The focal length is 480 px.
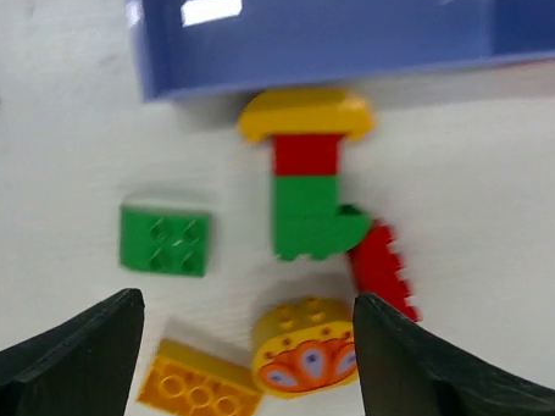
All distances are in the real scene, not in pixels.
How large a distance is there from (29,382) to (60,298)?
0.648 ft

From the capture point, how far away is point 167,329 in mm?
265

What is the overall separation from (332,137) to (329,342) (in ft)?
0.340

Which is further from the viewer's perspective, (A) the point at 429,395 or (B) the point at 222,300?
(B) the point at 222,300

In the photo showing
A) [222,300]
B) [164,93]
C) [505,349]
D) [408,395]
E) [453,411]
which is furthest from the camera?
[505,349]

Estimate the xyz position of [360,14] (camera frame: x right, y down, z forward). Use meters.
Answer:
(0.041, -0.095, 0.243)

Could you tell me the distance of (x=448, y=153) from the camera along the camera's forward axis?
26.3cm

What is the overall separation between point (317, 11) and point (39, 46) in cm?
13.6

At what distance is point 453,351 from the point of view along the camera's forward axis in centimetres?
9.5

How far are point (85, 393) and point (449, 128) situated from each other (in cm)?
22.5

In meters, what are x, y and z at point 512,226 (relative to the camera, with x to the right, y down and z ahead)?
(0.134, 0.011, 0.275)

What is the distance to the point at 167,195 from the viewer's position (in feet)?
0.824

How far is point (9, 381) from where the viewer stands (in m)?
0.074

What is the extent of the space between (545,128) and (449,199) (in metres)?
0.064

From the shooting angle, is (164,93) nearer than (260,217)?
Yes

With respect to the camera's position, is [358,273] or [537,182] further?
[537,182]

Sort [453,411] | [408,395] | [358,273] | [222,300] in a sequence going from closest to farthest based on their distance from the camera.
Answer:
[453,411] → [408,395] → [358,273] → [222,300]

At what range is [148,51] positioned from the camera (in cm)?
17.1

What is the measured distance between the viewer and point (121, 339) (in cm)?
12.2

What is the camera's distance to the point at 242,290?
0.869ft

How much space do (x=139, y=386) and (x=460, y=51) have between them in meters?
0.253

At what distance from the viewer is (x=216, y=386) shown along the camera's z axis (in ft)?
0.839

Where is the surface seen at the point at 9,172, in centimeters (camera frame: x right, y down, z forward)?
(-13.7, -1.8, 24.0)
